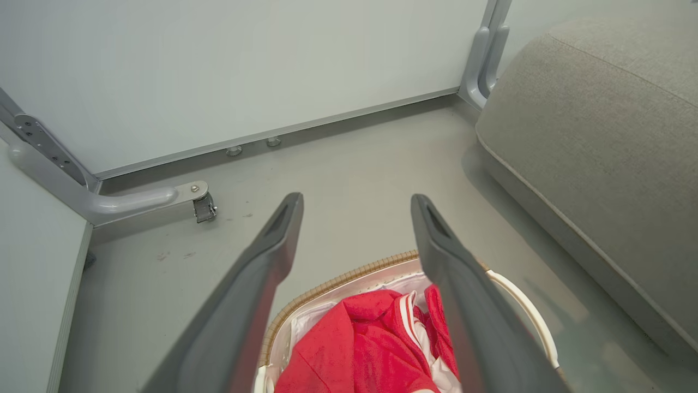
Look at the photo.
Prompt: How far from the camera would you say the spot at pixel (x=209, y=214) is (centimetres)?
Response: ~52.1 centimetres

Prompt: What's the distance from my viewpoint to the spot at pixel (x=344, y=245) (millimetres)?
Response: ~522 millimetres

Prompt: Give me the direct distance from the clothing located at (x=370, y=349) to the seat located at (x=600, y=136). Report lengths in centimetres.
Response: ~40.6 centimetres

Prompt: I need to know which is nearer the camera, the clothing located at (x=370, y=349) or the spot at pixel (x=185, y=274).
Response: The clothing located at (x=370, y=349)

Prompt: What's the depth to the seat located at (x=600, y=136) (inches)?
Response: ~13.5 inches

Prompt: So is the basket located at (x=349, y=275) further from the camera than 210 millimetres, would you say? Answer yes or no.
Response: Yes

